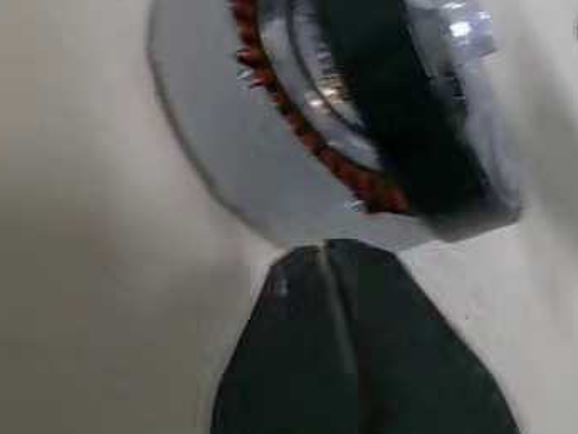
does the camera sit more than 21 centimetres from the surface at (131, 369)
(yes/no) No.
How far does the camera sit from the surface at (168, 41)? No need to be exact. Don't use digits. Fourteen centimetres.
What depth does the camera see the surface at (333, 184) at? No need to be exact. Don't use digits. Thirteen centimetres.
